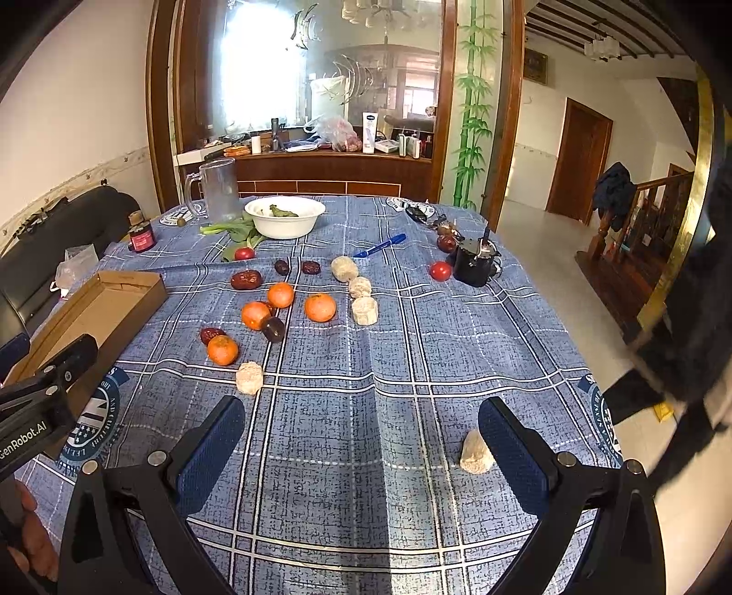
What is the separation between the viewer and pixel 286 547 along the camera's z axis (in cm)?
14.1

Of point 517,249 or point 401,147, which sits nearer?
point 401,147

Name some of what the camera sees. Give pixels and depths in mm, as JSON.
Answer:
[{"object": "white bowl", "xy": [284, 220], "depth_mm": 441}, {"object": "dark date", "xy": [274, 328], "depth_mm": 291}]

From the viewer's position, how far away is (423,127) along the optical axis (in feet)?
3.100

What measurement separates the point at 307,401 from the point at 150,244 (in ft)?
1.761

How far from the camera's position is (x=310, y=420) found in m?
0.229

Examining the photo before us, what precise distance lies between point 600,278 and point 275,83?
3014 mm

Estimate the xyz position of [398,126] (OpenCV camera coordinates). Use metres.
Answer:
(0.153, -0.781, 0.963)

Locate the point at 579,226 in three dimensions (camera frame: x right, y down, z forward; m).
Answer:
(3.579, -1.468, 3.408)

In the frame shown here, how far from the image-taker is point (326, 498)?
0.175 m

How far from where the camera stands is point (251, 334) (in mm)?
306

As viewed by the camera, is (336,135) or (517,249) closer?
(336,135)

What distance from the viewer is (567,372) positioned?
0.824 ft

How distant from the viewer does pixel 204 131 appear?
3.583 feet

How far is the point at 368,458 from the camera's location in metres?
0.201

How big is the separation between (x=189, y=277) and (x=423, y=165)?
34.15 inches

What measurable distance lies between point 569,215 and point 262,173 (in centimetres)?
472.6

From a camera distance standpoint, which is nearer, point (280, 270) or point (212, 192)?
point (280, 270)
